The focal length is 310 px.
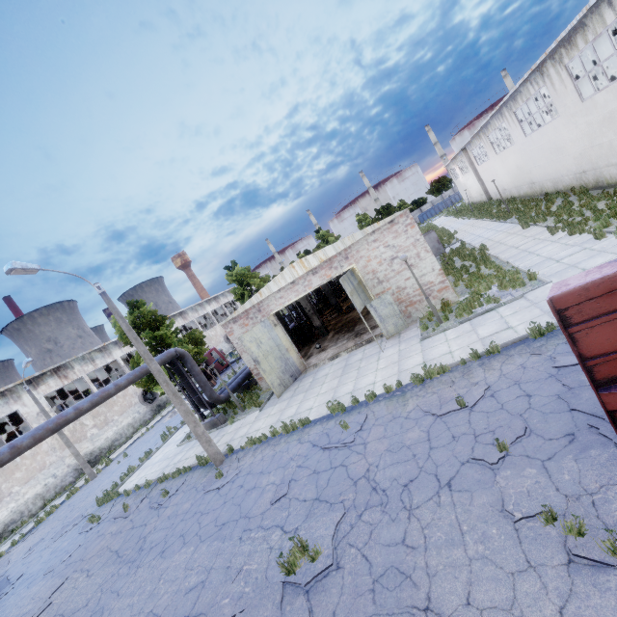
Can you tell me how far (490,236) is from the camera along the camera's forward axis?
23234 millimetres

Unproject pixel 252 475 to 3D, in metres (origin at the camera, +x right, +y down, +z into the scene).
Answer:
(-1.96, 5.81, 10.72)

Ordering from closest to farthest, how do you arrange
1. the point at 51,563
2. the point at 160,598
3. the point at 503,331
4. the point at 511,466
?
the point at 511,466, the point at 160,598, the point at 503,331, the point at 51,563

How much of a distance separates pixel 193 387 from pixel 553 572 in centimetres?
1723

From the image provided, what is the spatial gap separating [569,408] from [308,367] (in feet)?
44.2

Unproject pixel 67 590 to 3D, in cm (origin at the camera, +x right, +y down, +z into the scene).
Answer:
(-840, 980, 1073)

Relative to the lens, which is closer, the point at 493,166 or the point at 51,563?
the point at 51,563

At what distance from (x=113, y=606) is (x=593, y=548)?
37.1ft

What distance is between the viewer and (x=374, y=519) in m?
6.29

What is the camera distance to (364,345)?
654 inches

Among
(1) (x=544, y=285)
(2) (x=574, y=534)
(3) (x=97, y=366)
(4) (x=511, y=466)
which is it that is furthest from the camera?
(3) (x=97, y=366)

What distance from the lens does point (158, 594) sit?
790cm

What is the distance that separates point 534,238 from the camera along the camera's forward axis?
16.7 meters

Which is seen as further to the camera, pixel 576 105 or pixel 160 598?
pixel 576 105

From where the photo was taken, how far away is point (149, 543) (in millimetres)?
10469

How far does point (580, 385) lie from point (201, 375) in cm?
1724

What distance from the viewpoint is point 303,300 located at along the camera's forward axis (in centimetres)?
2314

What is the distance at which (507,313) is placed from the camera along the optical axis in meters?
10.9

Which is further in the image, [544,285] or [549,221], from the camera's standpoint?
[549,221]

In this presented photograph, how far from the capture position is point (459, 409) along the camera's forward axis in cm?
773

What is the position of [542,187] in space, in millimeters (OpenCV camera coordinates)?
(18993, -9829, 25062)

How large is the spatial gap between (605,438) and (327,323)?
23.0 m

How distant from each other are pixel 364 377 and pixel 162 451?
15.5m
